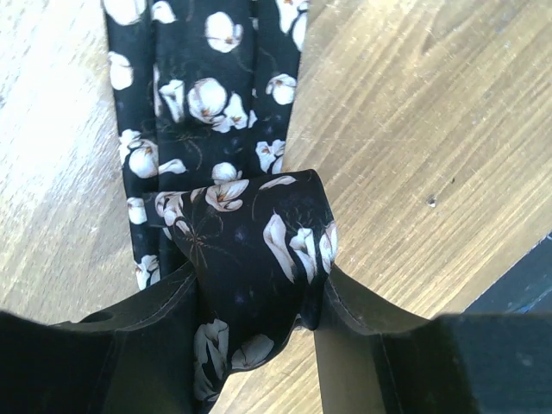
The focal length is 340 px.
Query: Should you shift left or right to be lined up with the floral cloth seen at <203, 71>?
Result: Left
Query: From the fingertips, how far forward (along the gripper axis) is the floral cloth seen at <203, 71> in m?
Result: 0.036 meters
